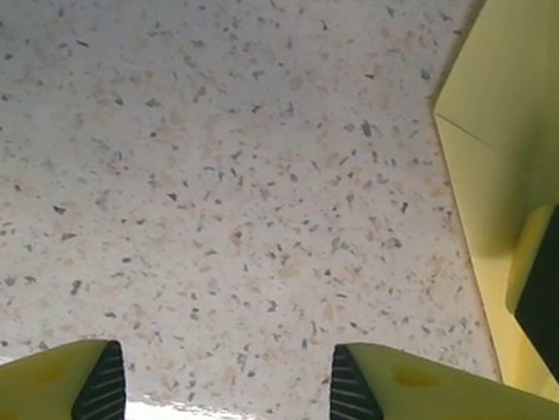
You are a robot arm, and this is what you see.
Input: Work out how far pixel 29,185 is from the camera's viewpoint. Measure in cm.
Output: 16.3
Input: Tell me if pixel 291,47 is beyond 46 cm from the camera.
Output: no
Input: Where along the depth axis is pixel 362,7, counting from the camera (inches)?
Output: 7.5
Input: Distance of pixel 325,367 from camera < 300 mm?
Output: yes
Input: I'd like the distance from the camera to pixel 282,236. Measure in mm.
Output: 196
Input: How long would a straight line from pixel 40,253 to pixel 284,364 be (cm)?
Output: 8.2
